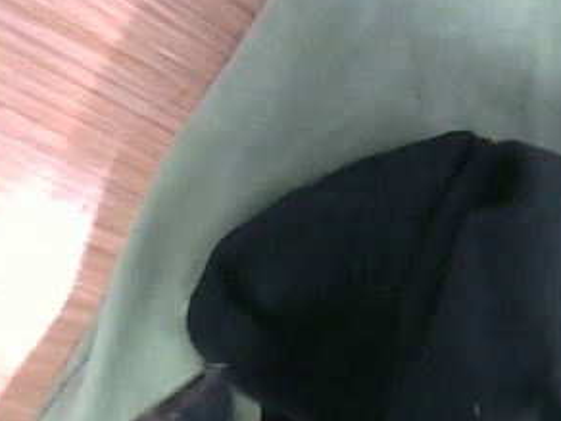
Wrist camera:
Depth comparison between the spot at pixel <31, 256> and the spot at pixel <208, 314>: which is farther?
spot at pixel <31, 256>

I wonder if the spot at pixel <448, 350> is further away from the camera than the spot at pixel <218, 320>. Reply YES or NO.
NO

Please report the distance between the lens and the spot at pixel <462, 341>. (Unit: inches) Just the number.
5.4

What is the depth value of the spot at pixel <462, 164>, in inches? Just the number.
6.1

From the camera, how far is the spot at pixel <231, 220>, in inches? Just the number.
6.5

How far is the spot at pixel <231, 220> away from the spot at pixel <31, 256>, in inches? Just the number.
2.2

